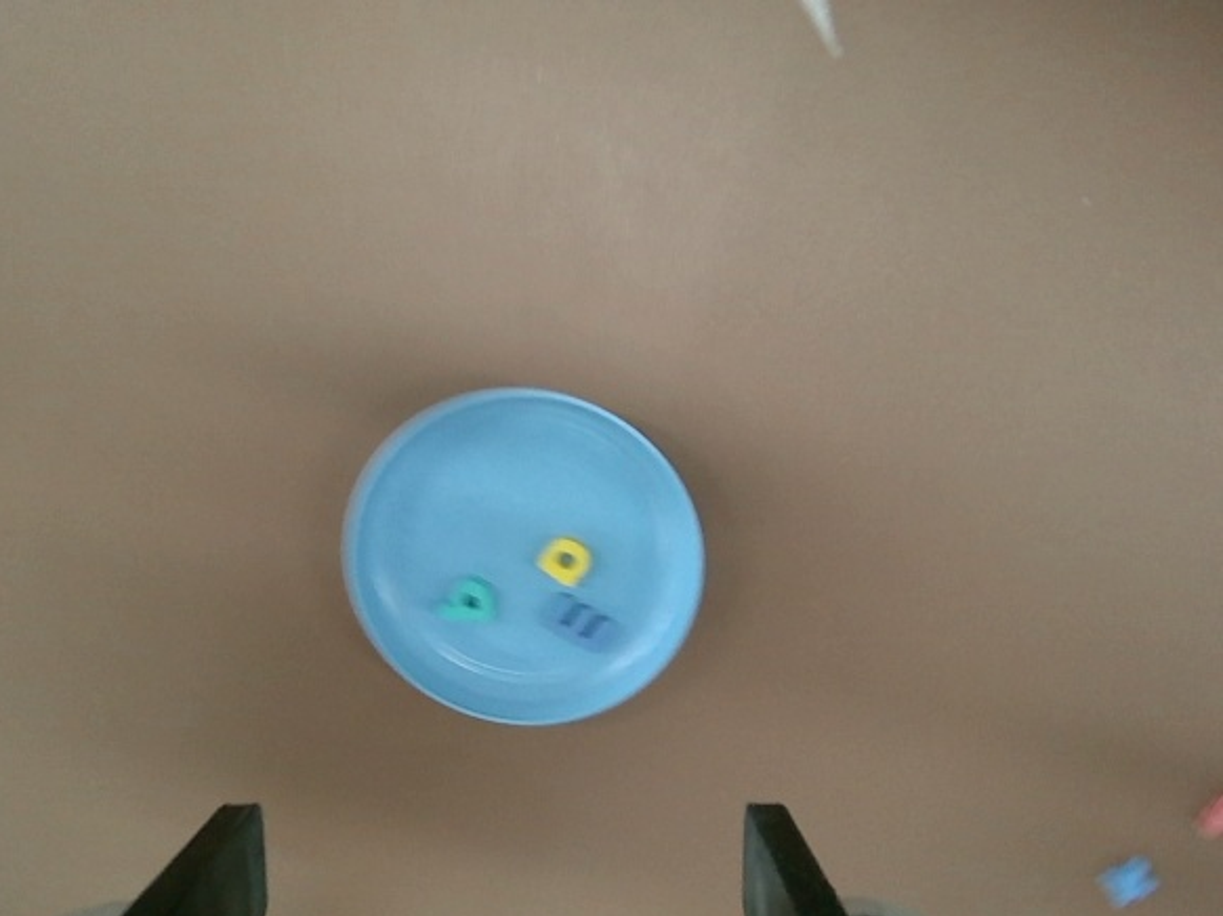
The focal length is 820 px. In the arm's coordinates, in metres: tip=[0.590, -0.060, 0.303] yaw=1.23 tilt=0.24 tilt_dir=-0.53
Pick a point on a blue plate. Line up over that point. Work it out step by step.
Blue plate: pixel (524, 547)
Going straight down, the gripper lands at: (561, 451)
Gap right in the picture ≈ -0.023 m
Gap up in the picture ≈ -0.056 m
Picture right, in the arm's axes = (cos(yaw), sin(yaw)) = (cos(1.23), sin(1.23)) = (0.334, 0.942)
Picture up, in the arm's axes = (-sin(yaw), cos(yaw)) = (-0.942, 0.334)
Move = gap right · picture right + gap up · picture up = -0.023 · (0.334, 0.942) + (-0.056) · (-0.942, 0.334) = (0.045, -0.040) m
New position = tip + move = (0.590, -0.060) + (0.045, -0.040) = (0.635, -0.100) m
Length of the move = √(0.045² + (-0.040)²) = 0.060 m
Already lined up (within 0.02 m)? 0.060 ≥ 0.02, so no
